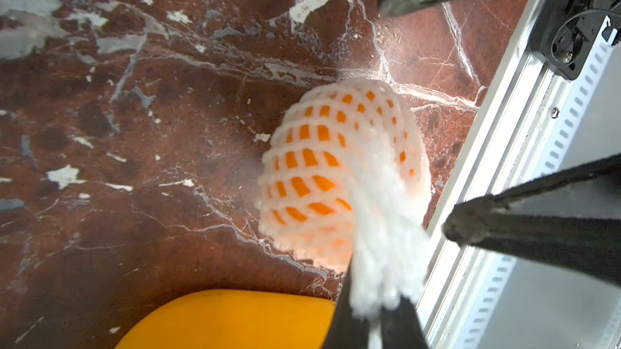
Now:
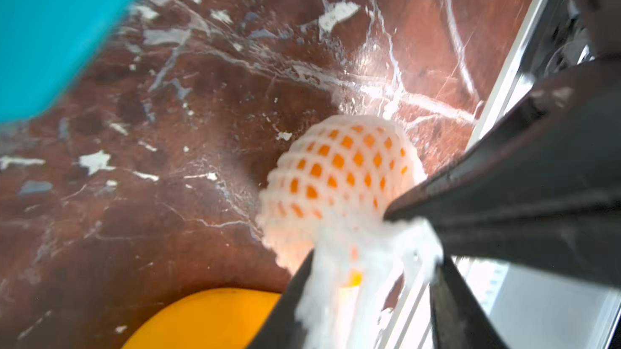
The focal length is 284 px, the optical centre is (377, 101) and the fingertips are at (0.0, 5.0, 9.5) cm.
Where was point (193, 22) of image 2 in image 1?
[148, 26]
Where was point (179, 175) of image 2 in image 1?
[154, 184]
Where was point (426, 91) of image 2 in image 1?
[419, 80]
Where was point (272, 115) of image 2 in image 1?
[247, 117]
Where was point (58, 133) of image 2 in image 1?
[20, 151]
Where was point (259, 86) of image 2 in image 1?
[229, 87]
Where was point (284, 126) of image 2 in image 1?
[261, 128]
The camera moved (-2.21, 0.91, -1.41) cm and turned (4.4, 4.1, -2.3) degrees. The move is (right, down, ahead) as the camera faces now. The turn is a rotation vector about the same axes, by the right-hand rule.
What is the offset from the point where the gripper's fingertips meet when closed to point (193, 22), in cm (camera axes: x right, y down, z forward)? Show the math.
Match in image 1: (148, 26)
Lens distortion: small
With the camera's turn undone = (148, 26) rotated by (-4.4, -4.1, 2.3) degrees = (120, 35)
Parallax in x = 120 - 193 = -73 px
Pixels from centre = 120 - 377 = -257 px
Depth = (focal length * move right - pixels from centre * move ahead) / parallax = (284 * (-2.21) - (-257) * (-1.41)) / (-73) = (-627.64 - 362.37) / (-73) = -990.01 / (-73) = 13.6 cm
Right of the camera ~ -8.8 cm
Down from the camera ~ -3.5 cm
Offset = (right, down, depth) - fingertips = (-8.8, -3.5, 13.6) - (0.0, 5.0, 9.5) = (-8.8, -8.5, 4.1) cm
Between the fingers? no
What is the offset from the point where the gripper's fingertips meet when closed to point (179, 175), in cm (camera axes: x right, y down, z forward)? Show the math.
Match in image 1: (154, 184)
Lens distortion: small
With the camera's turn undone = (154, 184) rotated by (-4.4, -4.1, 2.3) degrees = (109, 204)
Parallax in x = 109 - 179 = -70 px
Pixels from centre = 109 - 377 = -268 px
Depth = (focal length * move right - pixels from centre * move ahead) / parallax = (284 * (-2.21) - (-268) * (-1.41)) / (-70) = (-627.64 - 377.88) / (-70) = -1005.52 / (-70) = 14.4 cm
Right of the camera ~ -10.0 cm
Down from the camera ~ 3.5 cm
Offset = (right, down, depth) - fingertips = (-10.0, 3.5, 14.4) - (0.0, 5.0, 9.5) = (-10.0, -1.5, 4.9) cm
Between the fingers? no
